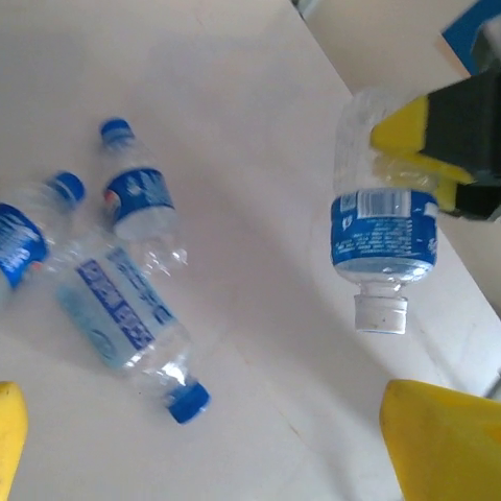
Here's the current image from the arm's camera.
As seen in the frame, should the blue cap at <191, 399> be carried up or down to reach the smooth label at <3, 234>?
Up
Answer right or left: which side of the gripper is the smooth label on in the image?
Left
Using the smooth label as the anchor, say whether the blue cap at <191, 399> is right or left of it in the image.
Right
